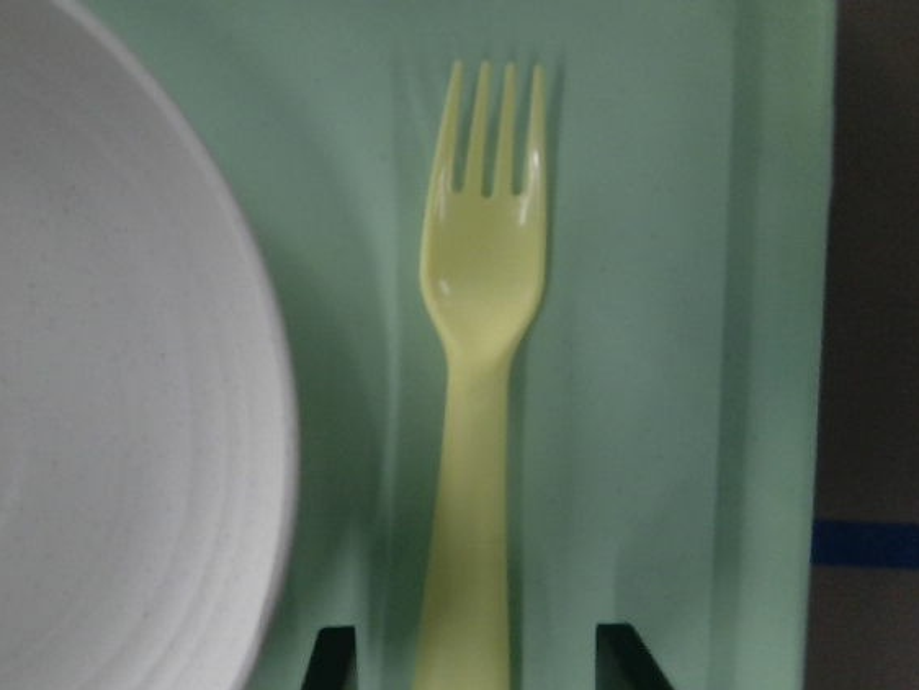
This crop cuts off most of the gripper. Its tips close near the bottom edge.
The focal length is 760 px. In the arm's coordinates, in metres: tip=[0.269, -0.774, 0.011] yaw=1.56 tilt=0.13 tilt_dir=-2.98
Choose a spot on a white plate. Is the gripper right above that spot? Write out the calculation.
White plate: at (94, 409)
Spot straight below the gripper: (474, 665)
Offset right in the image ≈ -0.079 m
Offset up in the image ≈ 0.056 m
Image right, in the arm's axes = (cos(yaw), sin(yaw)) = (cos(1.56), sin(1.56)) = (0.011, 1.000)
Image up, in the arm's axes = (-sin(yaw), cos(yaw)) = (-1.000, 0.011)
Move = offset right × image right + offset up × image up = -0.079 × (0.011, 1.000) + 0.056 × (-1.000, 0.011) = (-0.057, -0.078) m
Goal = tip + move = (0.269, -0.774) + (-0.057, -0.078) = (0.212, -0.852) m
Length of the move = √((-0.057)² + (-0.078)²) = 0.097 m
Lined up (within 0.02 m)? 0.097 ≥ 0.02, so no
